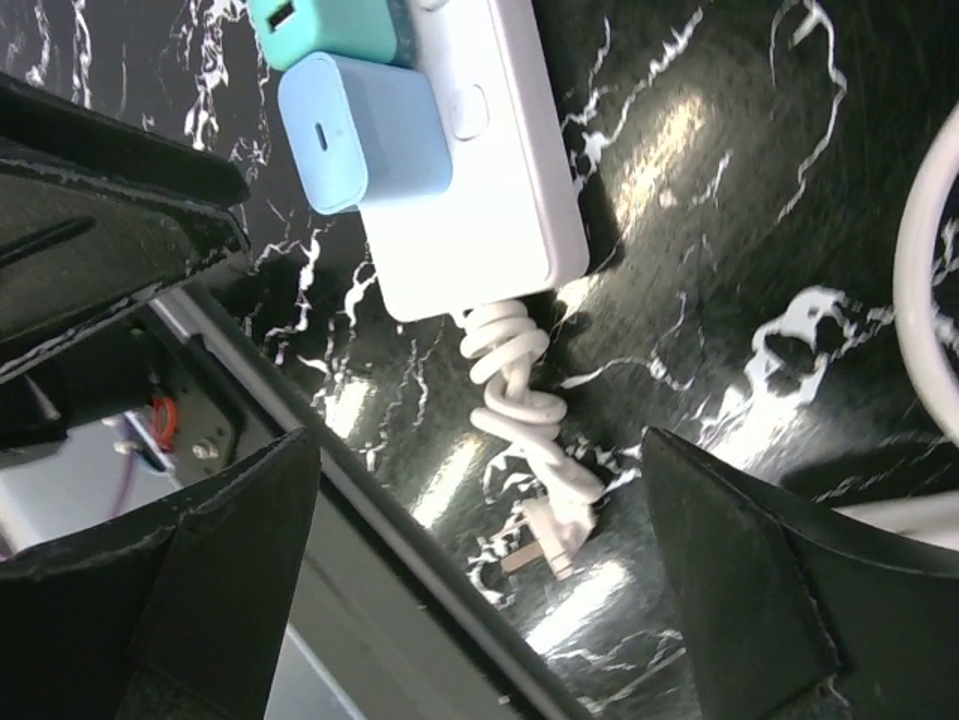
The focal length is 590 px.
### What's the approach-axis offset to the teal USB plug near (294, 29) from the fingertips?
Approximately 3.8 inches

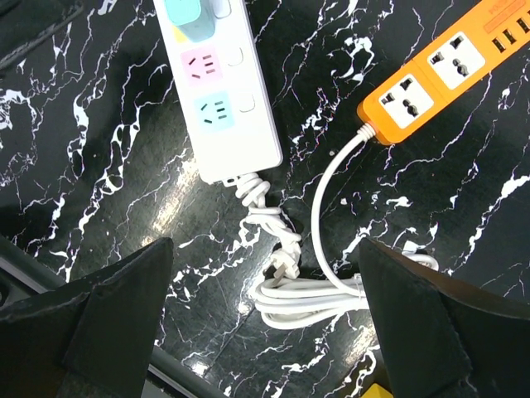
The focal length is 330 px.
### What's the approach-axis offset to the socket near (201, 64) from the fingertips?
Approximately 7.9 inches

